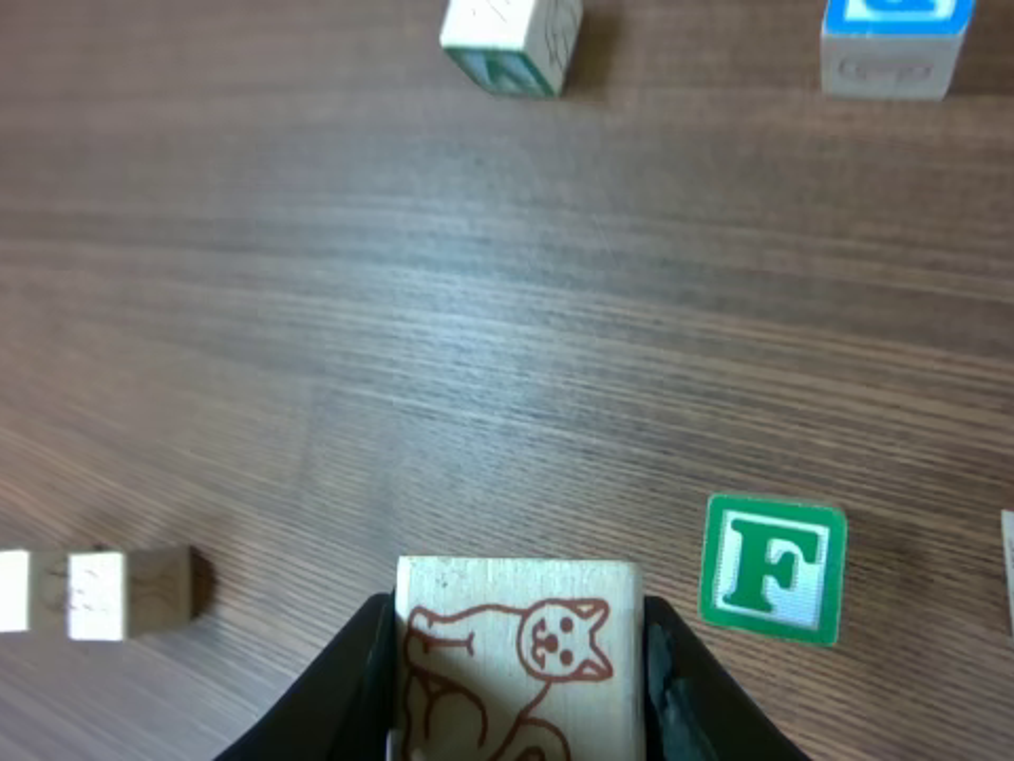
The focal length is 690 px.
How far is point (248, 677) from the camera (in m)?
0.25
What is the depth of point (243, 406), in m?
0.27
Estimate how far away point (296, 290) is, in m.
0.26
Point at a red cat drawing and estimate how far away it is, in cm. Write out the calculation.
Location: (489, 656)
Edges: (406, 679), (607, 679)
Apparent span = 607 - 406 = 201 px
Actual span ≈ 2.5 cm
Depth = focal length · actual span / apparent span = 690 · 2.5 / 201 = 8.6 cm
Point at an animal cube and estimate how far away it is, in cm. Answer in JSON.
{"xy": [508, 39], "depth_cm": 20.2}
